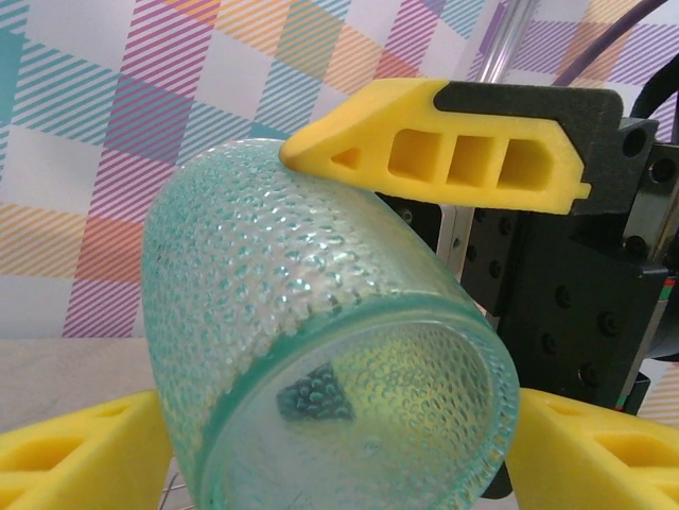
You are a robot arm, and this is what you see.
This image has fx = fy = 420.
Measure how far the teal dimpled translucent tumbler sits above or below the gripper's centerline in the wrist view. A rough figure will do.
Up by 1 centimeter.

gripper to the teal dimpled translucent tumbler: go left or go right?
Right.

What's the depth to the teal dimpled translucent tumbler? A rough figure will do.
Approximately 9 centimeters.

